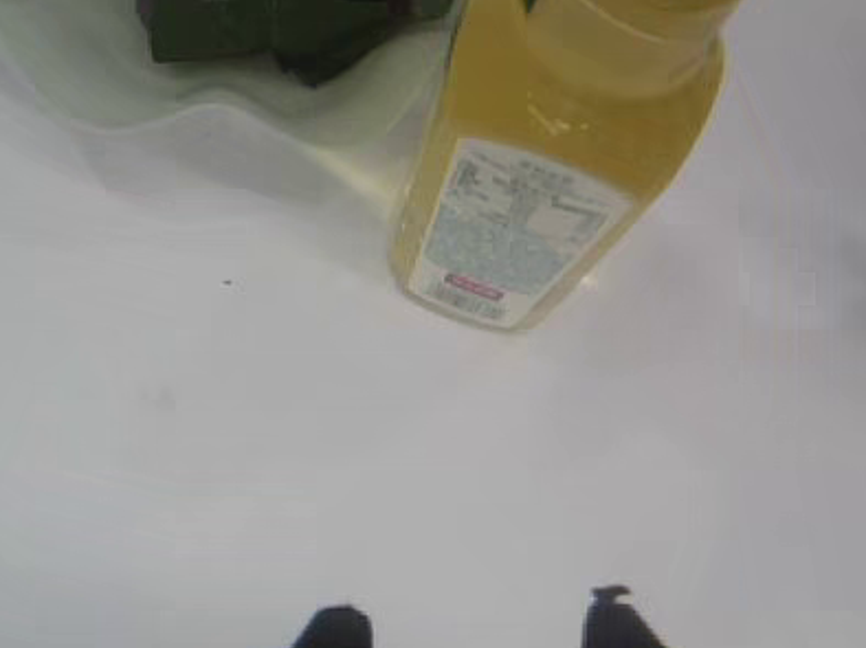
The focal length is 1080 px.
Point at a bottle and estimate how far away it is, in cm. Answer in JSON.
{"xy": [581, 84], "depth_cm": 22.4}
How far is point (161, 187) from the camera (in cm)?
34.8
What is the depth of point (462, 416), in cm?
35.2
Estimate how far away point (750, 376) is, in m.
0.374
